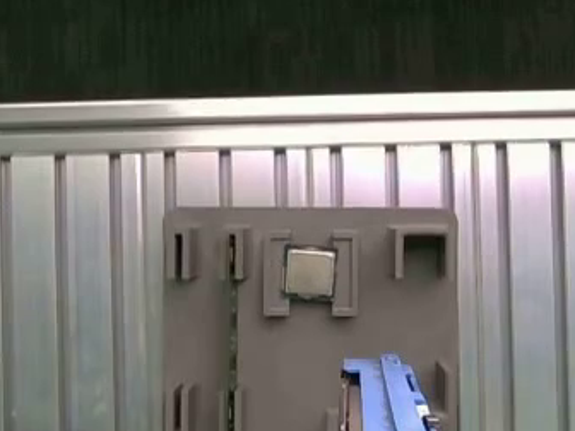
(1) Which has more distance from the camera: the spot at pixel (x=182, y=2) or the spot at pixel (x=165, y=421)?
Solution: the spot at pixel (x=182, y=2)
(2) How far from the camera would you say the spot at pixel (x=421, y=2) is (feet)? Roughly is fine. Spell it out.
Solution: four feet
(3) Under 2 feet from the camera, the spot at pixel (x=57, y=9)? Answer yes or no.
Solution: no
